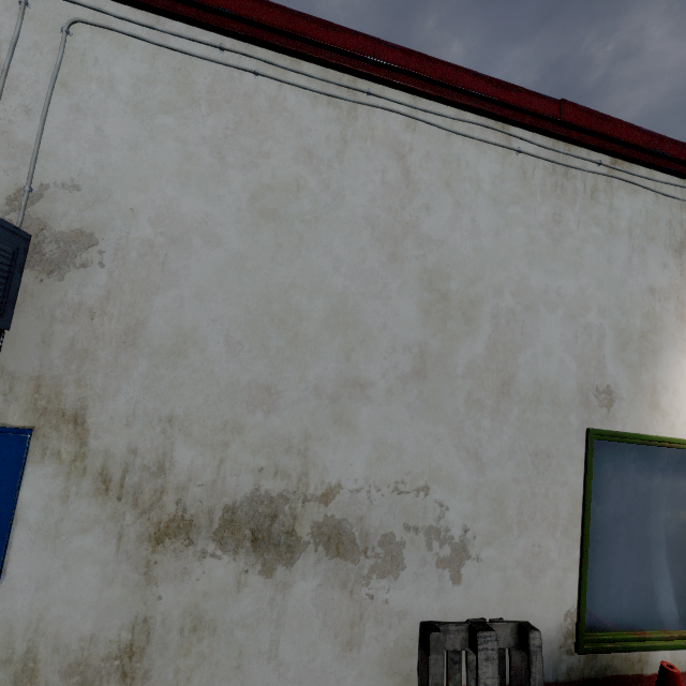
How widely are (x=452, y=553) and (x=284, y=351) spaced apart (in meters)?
1.77

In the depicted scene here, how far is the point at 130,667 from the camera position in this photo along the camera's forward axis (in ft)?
6.15

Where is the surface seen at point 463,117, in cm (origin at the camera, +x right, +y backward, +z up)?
(91, -260, 171)

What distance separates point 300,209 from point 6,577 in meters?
2.61

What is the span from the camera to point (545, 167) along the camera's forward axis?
8.95 feet

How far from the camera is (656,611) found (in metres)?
2.69

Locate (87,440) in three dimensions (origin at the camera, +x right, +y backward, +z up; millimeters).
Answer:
(-1426, -1913, -541)

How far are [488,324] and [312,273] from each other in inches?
52.3

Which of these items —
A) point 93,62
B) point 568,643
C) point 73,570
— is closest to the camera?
point 73,570

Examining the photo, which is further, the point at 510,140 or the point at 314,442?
the point at 510,140

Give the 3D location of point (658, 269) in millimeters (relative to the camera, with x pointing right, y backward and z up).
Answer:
(2667, -2898, 620)

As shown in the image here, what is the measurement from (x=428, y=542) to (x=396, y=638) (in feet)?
1.99

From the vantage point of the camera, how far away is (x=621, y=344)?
9.04 ft

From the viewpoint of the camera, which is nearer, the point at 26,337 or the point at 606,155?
the point at 26,337

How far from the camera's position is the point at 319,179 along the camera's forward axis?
232 centimetres

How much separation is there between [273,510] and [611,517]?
2.60m

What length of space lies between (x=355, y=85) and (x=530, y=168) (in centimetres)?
148

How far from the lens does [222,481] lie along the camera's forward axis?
2.04m

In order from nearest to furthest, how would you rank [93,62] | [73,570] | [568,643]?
[73,570] < [93,62] < [568,643]

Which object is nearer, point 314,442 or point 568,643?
point 314,442

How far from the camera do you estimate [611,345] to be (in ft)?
8.96

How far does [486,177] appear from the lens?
260cm

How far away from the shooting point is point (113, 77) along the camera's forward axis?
2.09m
